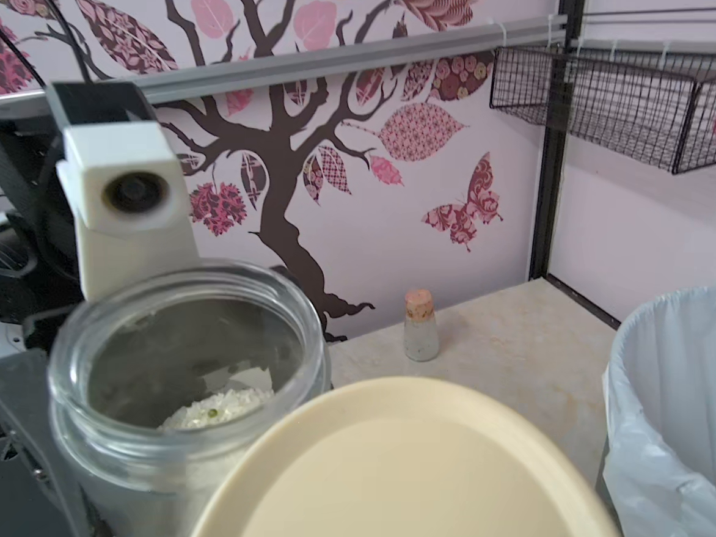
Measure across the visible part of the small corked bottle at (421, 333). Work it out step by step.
Actual size ≈ 12.2 cm
Edges: (421, 289), (421, 361)
Apparent size = 361 − 289 = 72 px
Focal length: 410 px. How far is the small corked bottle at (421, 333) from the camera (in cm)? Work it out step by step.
Depth = focal length × actual size / apparent size = 410 × 12.2 / 72 = 69.5 cm
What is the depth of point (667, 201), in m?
0.647
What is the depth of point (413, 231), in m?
0.805
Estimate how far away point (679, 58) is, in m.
0.554
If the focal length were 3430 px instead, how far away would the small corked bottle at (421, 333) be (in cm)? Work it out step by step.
Depth = focal length × actual size / apparent size = 3430 × 12.2 / 72 = 581.2 cm
